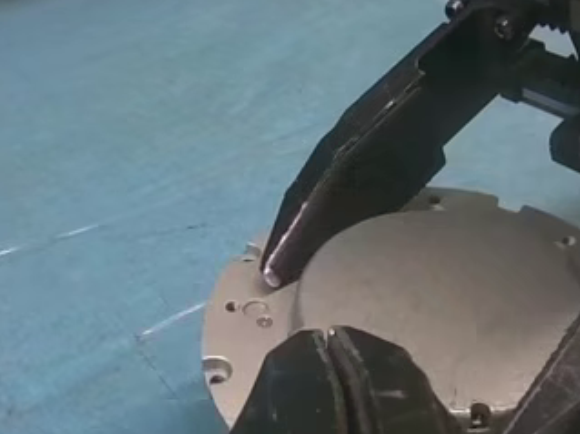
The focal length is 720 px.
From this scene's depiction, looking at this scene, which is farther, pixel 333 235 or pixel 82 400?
pixel 82 400

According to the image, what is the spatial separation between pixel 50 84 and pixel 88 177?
0.098m

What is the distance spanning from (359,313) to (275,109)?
0.185 meters

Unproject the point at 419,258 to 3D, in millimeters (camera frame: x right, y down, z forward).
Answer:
(27, 9, 154)

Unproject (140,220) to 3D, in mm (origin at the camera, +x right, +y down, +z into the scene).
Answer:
(-52, 2, 251)

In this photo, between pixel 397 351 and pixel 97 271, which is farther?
pixel 97 271

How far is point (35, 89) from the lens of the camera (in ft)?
1.143

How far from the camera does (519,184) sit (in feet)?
0.840

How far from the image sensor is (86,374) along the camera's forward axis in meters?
0.191

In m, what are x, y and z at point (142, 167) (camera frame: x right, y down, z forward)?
(-0.057, -0.019, 0.281)

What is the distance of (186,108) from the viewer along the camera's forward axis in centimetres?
32.2

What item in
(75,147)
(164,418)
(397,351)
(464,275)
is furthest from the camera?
(75,147)

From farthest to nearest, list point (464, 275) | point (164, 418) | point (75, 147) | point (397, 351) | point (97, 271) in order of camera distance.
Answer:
point (75, 147) > point (97, 271) > point (164, 418) > point (464, 275) > point (397, 351)

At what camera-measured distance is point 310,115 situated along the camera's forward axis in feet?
1.013

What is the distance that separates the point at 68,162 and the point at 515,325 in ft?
0.671

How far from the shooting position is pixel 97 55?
0.379 m

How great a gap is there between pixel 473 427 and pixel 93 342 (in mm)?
117

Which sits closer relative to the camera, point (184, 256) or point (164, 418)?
point (164, 418)

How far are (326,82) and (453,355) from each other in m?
0.217

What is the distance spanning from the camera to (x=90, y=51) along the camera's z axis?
384mm

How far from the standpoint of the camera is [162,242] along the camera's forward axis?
240 mm

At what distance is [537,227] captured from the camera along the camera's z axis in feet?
0.536

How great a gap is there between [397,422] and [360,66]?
0.288 metres
